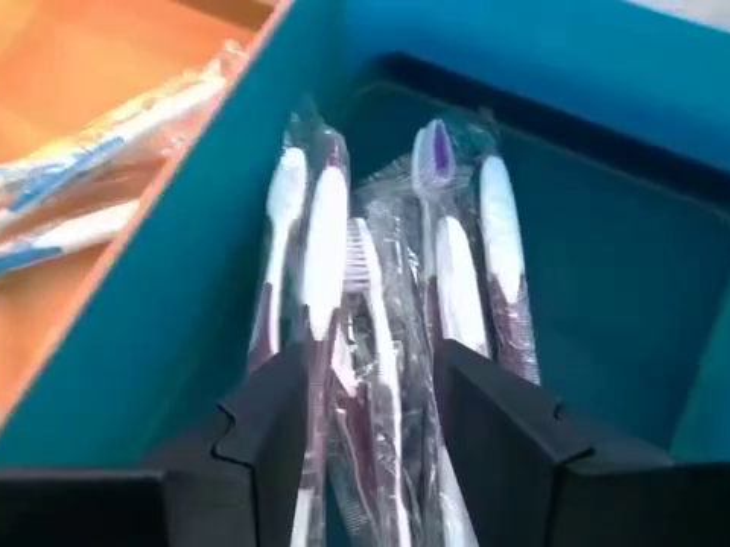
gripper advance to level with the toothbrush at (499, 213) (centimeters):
8.4
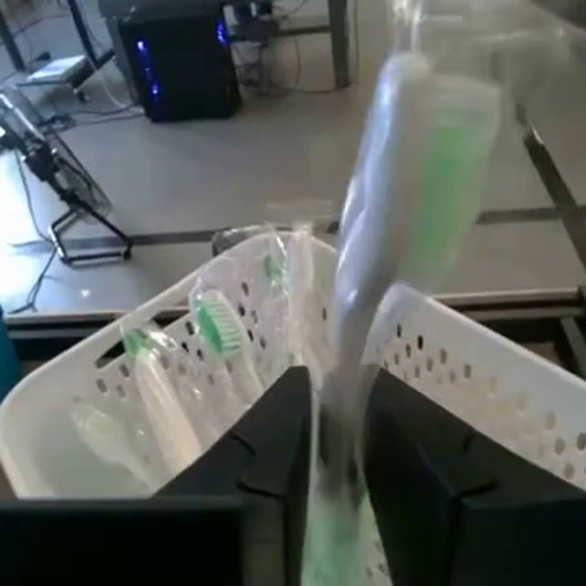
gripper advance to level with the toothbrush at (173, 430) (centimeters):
5.5
